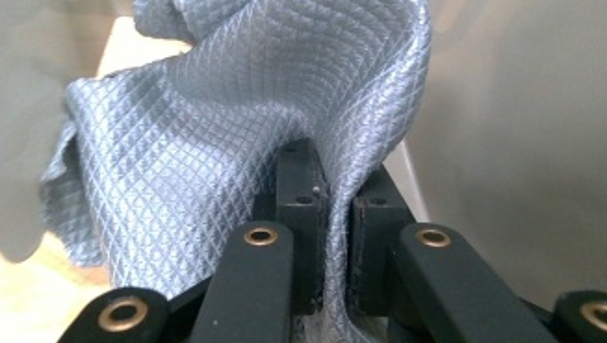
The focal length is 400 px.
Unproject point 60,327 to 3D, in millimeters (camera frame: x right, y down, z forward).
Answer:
(-60, 39, 98)

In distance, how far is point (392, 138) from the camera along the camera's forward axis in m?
0.086

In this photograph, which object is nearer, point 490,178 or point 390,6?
point 390,6

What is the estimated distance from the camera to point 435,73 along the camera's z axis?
0.149 m

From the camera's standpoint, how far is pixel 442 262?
6.6 centimetres

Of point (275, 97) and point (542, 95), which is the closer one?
point (275, 97)

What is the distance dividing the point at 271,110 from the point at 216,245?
1.50 inches

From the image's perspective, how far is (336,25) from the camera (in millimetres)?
85

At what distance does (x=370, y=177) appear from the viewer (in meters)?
0.089

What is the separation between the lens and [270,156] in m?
0.105

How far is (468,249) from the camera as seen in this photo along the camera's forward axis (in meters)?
0.070

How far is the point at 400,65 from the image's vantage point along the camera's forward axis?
0.081 metres

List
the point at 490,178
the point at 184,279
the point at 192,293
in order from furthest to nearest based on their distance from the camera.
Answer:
the point at 490,178
the point at 184,279
the point at 192,293

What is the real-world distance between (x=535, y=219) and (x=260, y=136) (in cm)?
8.8

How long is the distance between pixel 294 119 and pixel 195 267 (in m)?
0.044

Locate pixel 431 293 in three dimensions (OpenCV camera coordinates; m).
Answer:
(0.019, 0.018, 0.060)

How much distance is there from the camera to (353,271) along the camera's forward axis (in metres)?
0.082

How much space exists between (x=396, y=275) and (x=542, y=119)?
103 millimetres

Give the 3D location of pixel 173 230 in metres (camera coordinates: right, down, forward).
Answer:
(-0.030, 0.014, 0.091)

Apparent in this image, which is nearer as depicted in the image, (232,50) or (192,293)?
(192,293)

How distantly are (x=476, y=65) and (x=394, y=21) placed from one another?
86 mm

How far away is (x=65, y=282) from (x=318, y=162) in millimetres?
66

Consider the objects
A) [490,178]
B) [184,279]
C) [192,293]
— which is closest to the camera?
[192,293]
